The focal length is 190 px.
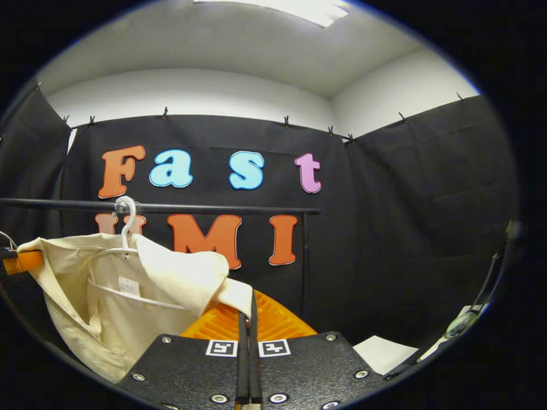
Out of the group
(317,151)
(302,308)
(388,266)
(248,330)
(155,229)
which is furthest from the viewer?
(317,151)

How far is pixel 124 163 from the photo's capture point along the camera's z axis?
29.32 inches

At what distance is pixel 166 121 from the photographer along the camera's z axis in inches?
34.91

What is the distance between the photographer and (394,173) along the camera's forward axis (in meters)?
1.011

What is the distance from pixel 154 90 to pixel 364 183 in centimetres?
183.6

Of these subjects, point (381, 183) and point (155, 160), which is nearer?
point (155, 160)

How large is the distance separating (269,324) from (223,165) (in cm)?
94.3

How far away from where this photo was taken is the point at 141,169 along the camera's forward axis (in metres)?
0.775

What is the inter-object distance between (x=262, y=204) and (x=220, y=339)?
0.890 meters

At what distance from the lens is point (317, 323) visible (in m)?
0.966

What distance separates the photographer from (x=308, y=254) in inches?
17.96

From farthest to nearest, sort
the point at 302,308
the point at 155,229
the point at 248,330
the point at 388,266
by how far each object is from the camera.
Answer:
the point at 388,266, the point at 155,229, the point at 302,308, the point at 248,330

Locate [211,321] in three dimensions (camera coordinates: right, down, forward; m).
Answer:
(-0.034, 0.081, 0.084)

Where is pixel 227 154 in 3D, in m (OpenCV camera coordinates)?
(-0.254, -0.328, 0.958)

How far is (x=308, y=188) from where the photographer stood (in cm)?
109.0

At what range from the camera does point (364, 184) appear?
47.56 inches

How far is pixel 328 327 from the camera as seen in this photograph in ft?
3.252

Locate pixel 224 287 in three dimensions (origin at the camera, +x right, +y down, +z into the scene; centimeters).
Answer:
(-3.5, 7.2, 12.1)

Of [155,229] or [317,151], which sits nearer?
[155,229]

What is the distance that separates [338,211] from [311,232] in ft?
0.871

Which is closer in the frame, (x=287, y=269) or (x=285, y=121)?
(x=287, y=269)

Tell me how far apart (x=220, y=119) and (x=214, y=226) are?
30.78 inches

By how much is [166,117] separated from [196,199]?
69.0 cm
